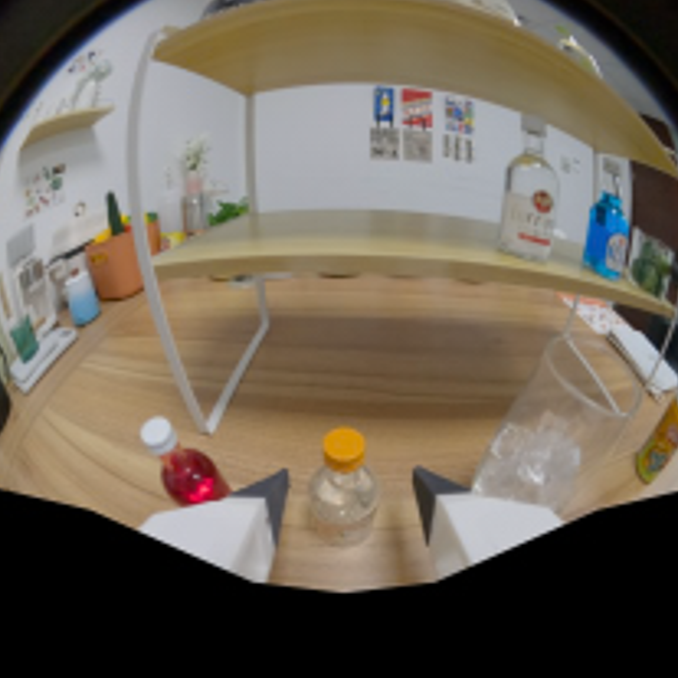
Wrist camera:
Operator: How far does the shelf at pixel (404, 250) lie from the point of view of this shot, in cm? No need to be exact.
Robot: About 14 centimeters from the camera.
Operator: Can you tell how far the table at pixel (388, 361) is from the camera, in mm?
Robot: 325 millimeters.
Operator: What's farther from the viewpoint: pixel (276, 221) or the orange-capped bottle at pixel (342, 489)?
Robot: Pixel (276, 221) is further away.
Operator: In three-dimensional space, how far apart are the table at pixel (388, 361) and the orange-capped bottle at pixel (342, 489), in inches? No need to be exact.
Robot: 8 inches or so.
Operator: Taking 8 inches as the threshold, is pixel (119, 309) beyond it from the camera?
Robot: yep
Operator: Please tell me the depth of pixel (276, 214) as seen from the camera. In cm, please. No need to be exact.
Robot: It's roughly 29 centimeters from the lens.
